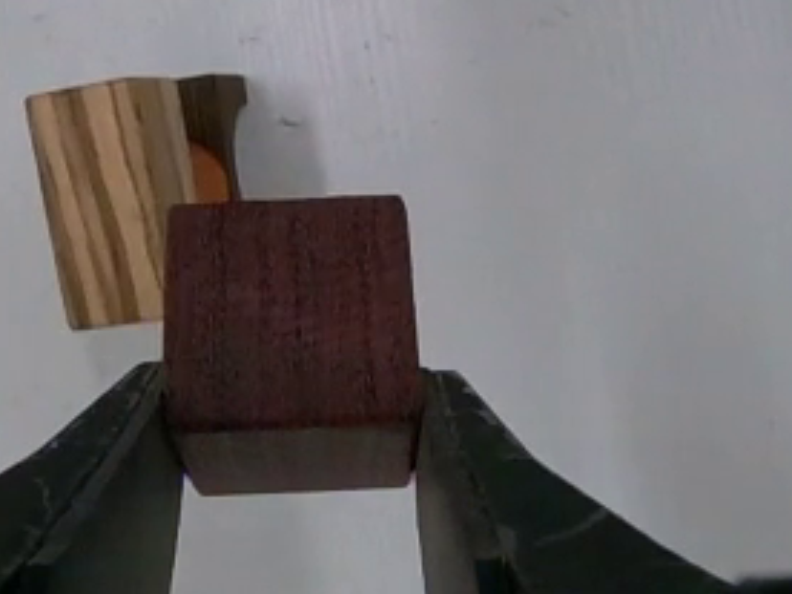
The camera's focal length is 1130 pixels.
<question>Which way in the image would the reddish-brown wood block at (x=294, y=337) need to slide to cover the tan striped block at (x=107, y=202), right or left?</question>
<answer>left</answer>
<question>If I tell a helper to swap the tan striped block at (x=107, y=202) with the reddish-brown wood block at (x=294, y=337), in which direction would they carry the reddish-brown wood block at (x=294, y=337) across the image, right or left?</question>
<answer>left</answer>
<question>Sorting objects by depth in ascending order, with depth measured from the camera, which comes first, the reddish-brown wood block at (x=294, y=337) or the tan striped block at (x=107, y=202)?</question>
<answer>the reddish-brown wood block</answer>
<question>Pulled directly away from the camera, would the dark brown block at (x=219, y=101) lead the way ahead of the reddish-brown wood block at (x=294, y=337)?</question>
<answer>yes</answer>
